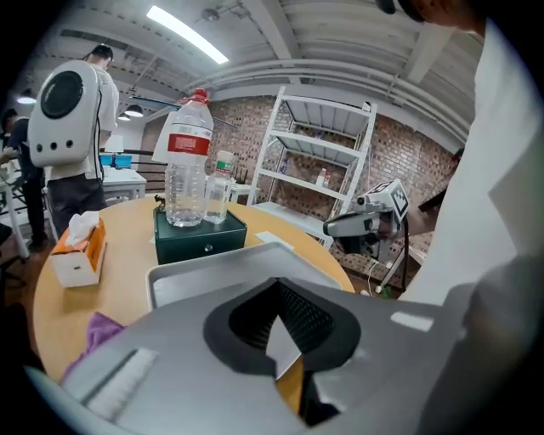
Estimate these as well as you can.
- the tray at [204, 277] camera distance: 23.6 cm
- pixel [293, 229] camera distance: 69.8 cm
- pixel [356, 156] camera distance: 90.4 cm
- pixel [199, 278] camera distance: 23.0 cm
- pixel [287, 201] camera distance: 188.5 cm
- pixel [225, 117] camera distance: 211.6 cm
